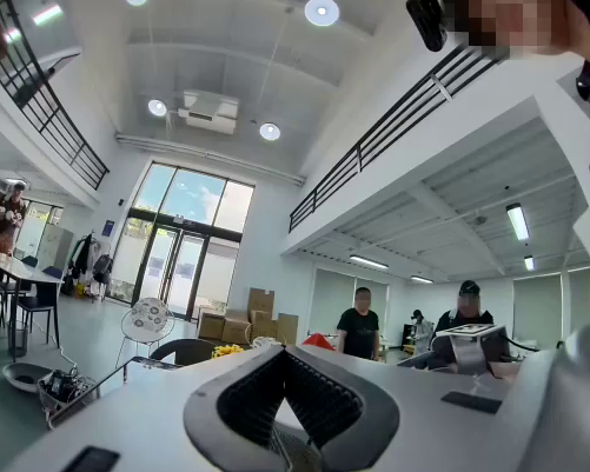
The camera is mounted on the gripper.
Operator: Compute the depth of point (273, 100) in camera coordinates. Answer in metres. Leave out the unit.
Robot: 3.54
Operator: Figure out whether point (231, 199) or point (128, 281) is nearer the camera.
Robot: point (128, 281)
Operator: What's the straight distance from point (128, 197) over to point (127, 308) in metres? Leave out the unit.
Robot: 2.80
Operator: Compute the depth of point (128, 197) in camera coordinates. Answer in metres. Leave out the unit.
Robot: 3.49
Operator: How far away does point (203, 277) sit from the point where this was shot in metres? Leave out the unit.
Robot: 4.03
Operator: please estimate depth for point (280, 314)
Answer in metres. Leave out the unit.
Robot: 4.26
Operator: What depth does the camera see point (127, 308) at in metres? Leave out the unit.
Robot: 2.88
